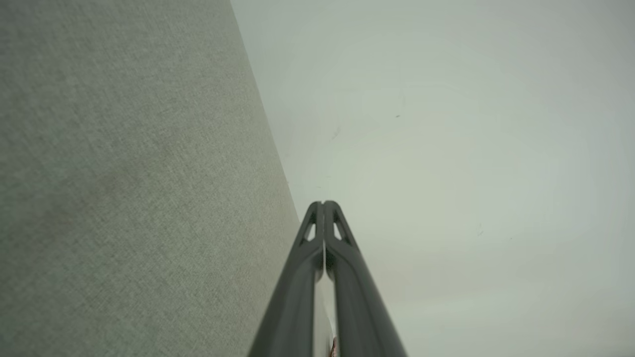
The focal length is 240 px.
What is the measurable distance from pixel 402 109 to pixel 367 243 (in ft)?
1.485

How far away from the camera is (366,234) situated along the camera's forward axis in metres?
0.791

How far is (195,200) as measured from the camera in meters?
0.174

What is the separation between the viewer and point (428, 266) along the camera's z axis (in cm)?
75.1

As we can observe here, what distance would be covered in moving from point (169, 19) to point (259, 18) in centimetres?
40.1

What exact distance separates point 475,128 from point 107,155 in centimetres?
67.7

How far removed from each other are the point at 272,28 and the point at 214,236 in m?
0.494

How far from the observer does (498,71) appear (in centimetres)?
51.0

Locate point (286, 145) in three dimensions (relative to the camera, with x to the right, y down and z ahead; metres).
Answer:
(-0.077, -0.070, 0.668)

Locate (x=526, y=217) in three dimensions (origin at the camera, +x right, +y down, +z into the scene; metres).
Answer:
(0.601, 0.134, 0.668)

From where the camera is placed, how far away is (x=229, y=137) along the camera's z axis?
231 millimetres

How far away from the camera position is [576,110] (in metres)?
0.516

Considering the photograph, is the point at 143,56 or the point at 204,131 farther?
the point at 204,131

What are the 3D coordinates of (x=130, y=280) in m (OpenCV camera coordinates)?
(-0.096, 0.058, 0.123)

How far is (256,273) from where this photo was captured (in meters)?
0.238

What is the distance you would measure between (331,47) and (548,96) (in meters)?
0.492

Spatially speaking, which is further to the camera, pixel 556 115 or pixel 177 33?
pixel 556 115

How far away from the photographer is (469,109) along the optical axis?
1.839 feet

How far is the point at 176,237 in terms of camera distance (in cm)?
15.3

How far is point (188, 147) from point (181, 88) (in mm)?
45

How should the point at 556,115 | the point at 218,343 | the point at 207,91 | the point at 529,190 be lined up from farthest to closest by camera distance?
1. the point at 529,190
2. the point at 556,115
3. the point at 207,91
4. the point at 218,343

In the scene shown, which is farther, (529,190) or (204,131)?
(529,190)

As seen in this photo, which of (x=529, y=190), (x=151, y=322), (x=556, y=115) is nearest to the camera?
(x=151, y=322)
